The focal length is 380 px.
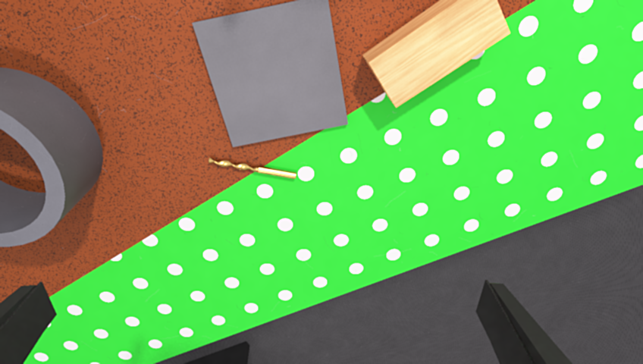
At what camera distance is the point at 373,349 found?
1776mm

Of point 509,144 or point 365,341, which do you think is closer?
point 509,144

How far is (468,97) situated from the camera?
0.25 m

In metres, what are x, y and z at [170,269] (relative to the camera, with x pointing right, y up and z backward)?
(-0.121, -0.071, -0.305)

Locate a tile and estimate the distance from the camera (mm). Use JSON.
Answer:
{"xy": [274, 70], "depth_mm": 230}

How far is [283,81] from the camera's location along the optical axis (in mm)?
234

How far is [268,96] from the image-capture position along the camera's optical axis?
238 mm

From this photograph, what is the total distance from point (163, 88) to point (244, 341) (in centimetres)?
167.3

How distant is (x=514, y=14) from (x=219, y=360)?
5.838 ft

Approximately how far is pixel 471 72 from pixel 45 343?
1.357ft

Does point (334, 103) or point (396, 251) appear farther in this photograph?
point (396, 251)

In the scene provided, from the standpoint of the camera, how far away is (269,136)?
25.0 centimetres

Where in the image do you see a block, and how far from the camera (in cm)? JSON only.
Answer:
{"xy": [434, 45], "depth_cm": 21.0}

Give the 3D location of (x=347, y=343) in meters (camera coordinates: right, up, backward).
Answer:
(0.121, -0.748, -1.745)

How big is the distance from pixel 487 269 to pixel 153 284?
1.53 m

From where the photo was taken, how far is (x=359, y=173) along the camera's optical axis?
27.2 centimetres

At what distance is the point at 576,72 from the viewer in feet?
0.81

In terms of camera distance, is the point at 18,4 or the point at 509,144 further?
the point at 509,144

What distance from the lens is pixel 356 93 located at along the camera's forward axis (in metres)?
0.24
